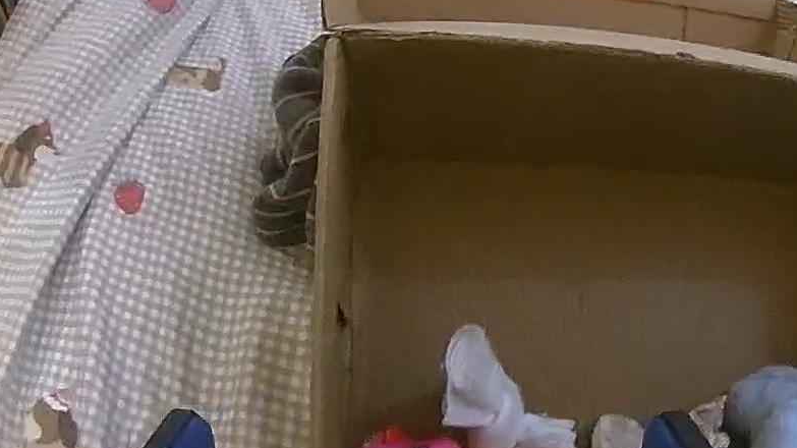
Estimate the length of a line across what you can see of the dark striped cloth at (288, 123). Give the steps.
True size: about 10.5 cm
Endpoints: (282, 247), (292, 55)
Size in pixels = sqrt((292 - 282)^2 + (247 - 55)^2) = 192 px
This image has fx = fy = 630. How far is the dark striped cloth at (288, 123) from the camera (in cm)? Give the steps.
Depth = focal length * true size / size in pixels = 630 * 10.5 / 192 = 34.5 cm
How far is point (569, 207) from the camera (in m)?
0.298
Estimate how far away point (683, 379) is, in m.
0.279
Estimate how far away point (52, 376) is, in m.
0.264
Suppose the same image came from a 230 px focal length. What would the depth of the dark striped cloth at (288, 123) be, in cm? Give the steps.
Depth = focal length * true size / size in pixels = 230 * 10.5 / 192 = 12.6 cm
